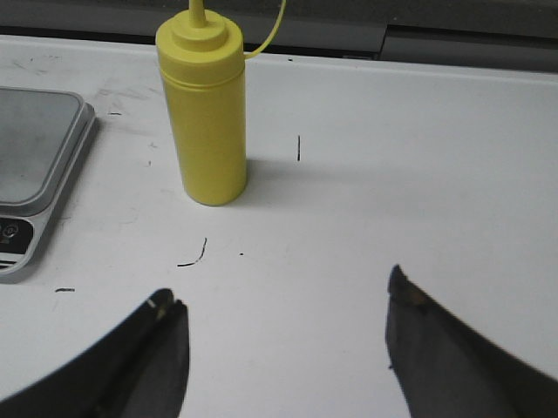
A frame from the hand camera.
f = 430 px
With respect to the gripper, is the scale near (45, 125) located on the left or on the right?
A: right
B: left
B

